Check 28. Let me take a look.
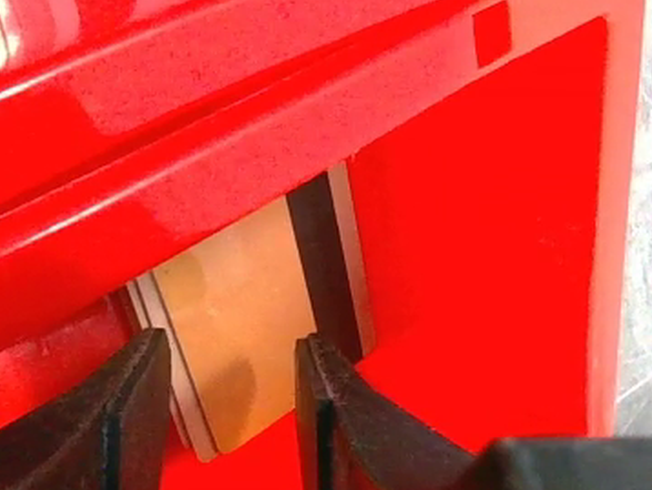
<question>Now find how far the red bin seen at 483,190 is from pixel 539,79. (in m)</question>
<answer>0.028 metres.</answer>
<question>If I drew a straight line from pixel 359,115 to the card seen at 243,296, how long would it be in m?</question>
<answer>0.092 metres.</answer>
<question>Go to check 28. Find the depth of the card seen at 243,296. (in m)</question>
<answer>0.166 metres.</answer>
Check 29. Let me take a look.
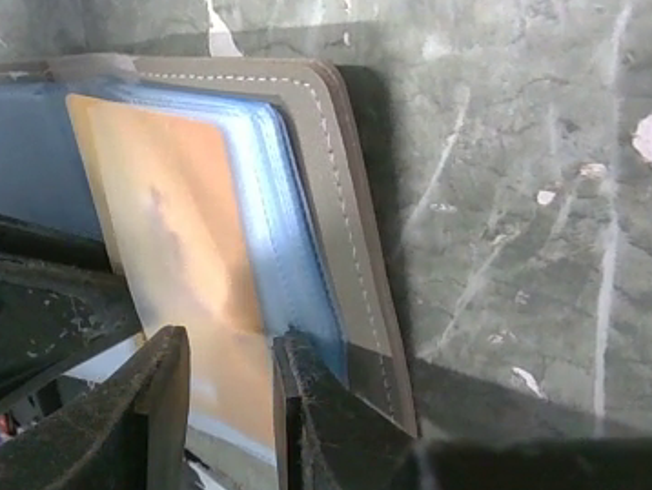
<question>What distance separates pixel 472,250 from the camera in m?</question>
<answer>0.116 metres.</answer>
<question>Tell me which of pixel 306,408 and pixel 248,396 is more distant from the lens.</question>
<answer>Pixel 248,396.</answer>
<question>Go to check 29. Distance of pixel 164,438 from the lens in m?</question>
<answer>0.123 metres.</answer>
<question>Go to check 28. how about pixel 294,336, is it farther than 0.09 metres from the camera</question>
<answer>Yes.</answer>
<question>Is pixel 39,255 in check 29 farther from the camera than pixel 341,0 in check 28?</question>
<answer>Yes.</answer>
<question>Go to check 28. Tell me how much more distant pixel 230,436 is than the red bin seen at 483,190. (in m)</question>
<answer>0.035 metres.</answer>
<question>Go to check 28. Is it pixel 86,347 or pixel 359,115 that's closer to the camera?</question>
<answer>Pixel 359,115.</answer>
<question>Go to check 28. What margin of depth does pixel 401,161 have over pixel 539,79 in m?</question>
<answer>0.036 metres.</answer>
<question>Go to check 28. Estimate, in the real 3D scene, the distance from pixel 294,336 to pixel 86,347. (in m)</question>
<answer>0.051 metres.</answer>
